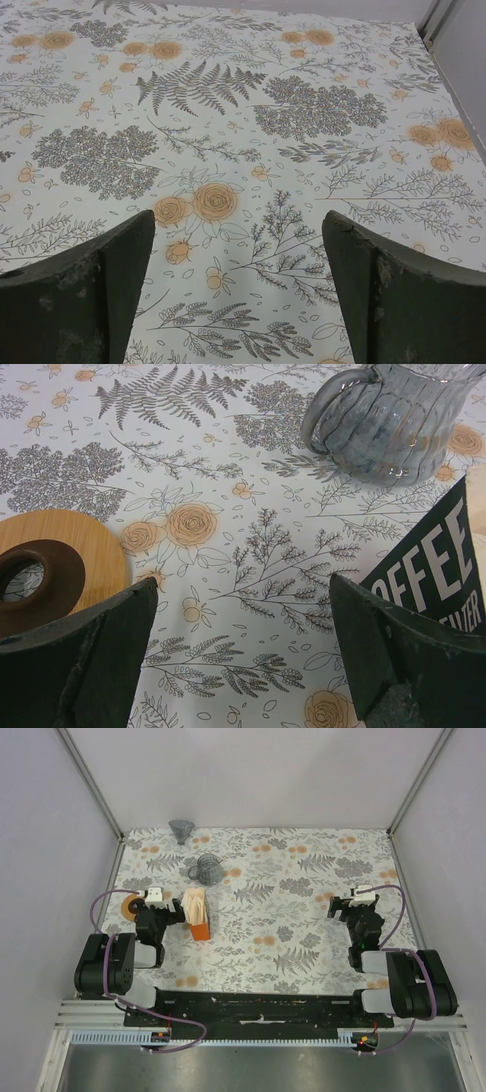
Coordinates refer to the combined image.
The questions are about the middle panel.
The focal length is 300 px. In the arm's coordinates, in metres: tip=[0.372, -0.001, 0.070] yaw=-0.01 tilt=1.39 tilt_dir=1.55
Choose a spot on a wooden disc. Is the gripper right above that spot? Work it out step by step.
Wooden disc: at (76, 542)
Where the gripper would land: (242, 620)
Offset right in the image ~ -0.116 m
Offset up in the image ~ 0.049 m
Image right, in the arm's axes = (cos(yaw), sin(yaw)) = (cos(-0.01), sin(-0.01)) = (1.000, -0.010)
Image up, in the arm's axes = (-sin(yaw), cos(yaw)) = (0.010, 1.000)
Move = offset right * image right + offset up * image up = -0.116 * (1.000, -0.010) + 0.049 * (0.010, 1.000) = (-0.116, 0.050) m
Goal = tip + move = (0.372, -0.001) + (-0.116, 0.050) = (0.256, 0.049) m
Distance to move = sqrt((-0.116)**2 + 0.050**2) = 0.126 m
Lined up (within 0.02 m)? 0.126 >= 0.02, so no
